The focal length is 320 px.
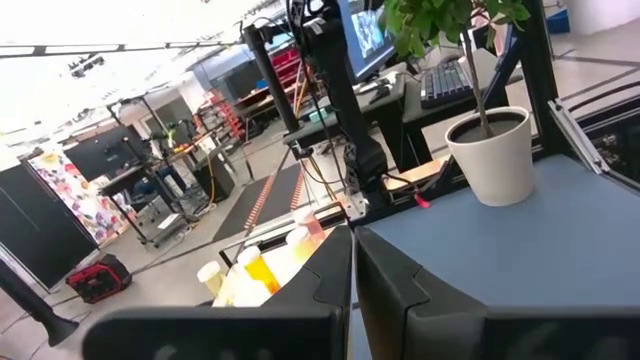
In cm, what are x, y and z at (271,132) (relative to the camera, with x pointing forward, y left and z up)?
(540.1, 85.5, 84.1)

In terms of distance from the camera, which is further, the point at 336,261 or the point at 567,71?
the point at 567,71

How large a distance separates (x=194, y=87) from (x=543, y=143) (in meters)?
4.984

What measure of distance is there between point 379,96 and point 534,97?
1.733ft

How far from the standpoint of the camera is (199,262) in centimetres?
304.1

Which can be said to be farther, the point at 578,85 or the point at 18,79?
the point at 18,79

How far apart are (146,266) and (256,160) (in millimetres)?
2199

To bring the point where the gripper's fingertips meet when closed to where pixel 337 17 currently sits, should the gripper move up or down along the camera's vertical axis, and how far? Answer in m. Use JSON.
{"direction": "up", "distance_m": 0.303}

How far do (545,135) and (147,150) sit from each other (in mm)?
4172

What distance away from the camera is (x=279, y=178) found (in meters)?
4.134

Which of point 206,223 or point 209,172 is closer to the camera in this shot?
point 206,223

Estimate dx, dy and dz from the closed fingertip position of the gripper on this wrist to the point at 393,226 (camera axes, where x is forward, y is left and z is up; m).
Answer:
(0.549, -0.133, -0.069)

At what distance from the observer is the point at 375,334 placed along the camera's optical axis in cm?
7.8

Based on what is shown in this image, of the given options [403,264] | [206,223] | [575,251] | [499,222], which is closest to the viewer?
[403,264]

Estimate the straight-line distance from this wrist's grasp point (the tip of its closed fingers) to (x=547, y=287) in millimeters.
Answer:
406

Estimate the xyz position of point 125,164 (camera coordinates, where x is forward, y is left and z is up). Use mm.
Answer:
(3744, 2298, 216)

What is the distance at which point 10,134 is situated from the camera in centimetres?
413.2

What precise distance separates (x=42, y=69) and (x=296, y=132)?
188.61 inches

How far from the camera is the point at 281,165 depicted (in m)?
4.546

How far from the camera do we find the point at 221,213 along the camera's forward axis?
3987mm

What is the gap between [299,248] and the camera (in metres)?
0.348

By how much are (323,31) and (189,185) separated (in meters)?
4.311

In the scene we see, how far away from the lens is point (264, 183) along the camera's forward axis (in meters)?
4.255

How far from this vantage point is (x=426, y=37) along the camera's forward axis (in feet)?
1.439

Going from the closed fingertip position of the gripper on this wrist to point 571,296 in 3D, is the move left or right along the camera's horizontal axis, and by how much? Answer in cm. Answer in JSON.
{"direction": "right", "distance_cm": 27.9}

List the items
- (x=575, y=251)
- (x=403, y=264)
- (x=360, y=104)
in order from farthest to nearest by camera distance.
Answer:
(x=360, y=104) > (x=575, y=251) > (x=403, y=264)

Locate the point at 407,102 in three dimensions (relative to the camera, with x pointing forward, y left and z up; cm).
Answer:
(111.2, -29.1, 27.7)
